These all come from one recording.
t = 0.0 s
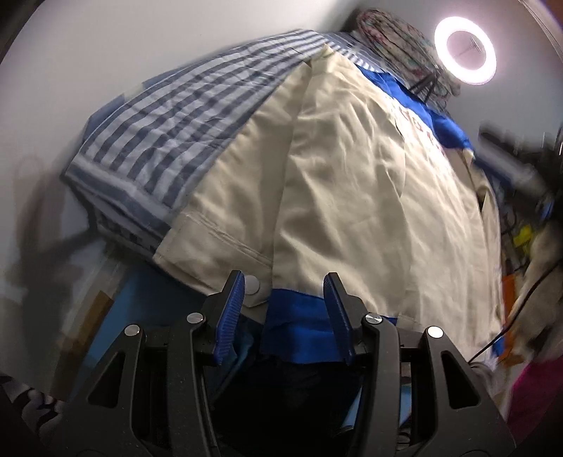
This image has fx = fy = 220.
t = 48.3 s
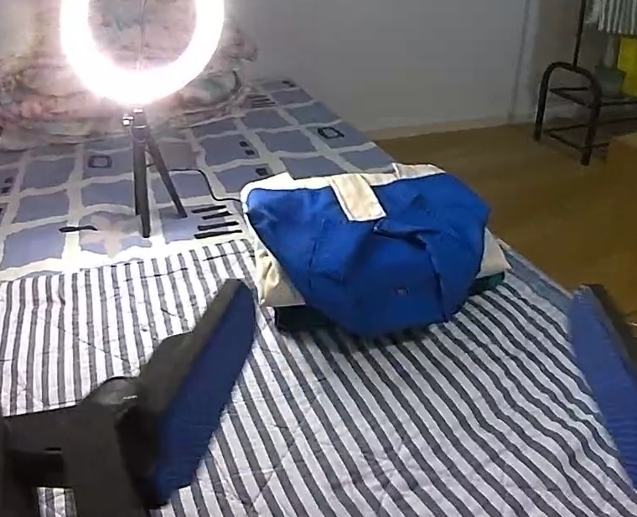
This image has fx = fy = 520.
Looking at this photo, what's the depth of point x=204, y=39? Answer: 713 millimeters
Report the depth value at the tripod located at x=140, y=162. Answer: 782 millimeters
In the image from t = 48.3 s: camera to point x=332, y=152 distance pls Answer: 1140 millimeters
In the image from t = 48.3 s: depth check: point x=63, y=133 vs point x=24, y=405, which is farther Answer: point x=63, y=133
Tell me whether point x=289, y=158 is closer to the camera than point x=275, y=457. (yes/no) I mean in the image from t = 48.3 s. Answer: no
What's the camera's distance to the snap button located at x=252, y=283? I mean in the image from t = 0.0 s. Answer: 148 millimeters
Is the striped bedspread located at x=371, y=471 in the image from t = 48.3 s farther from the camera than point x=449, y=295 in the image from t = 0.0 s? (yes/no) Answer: yes
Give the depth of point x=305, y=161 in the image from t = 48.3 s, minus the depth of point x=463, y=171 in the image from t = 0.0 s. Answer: 693 millimeters
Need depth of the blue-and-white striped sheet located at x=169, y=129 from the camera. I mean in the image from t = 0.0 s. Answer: 159 millimeters
